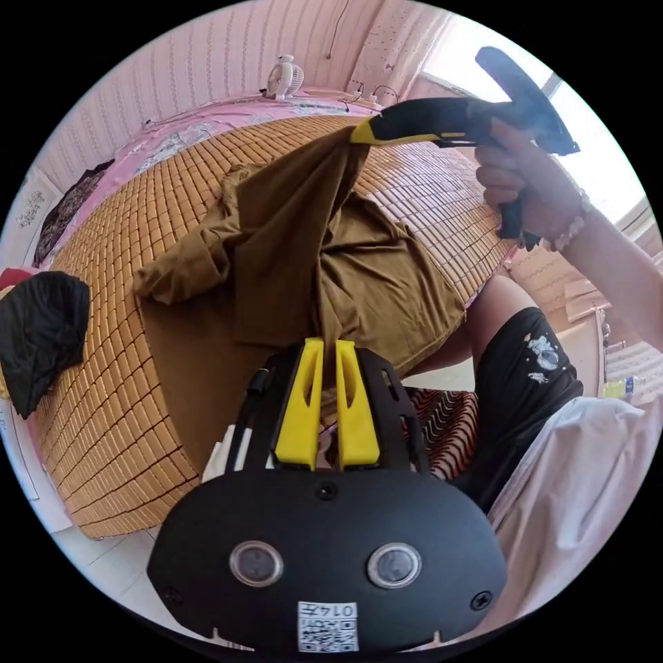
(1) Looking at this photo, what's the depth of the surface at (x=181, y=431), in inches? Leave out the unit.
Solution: 6.9
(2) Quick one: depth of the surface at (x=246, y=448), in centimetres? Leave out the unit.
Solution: 6.0
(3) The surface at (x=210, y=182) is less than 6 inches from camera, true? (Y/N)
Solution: N.
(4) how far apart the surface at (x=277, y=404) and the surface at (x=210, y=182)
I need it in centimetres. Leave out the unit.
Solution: 47.1
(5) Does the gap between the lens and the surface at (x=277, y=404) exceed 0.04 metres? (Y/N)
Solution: Y.
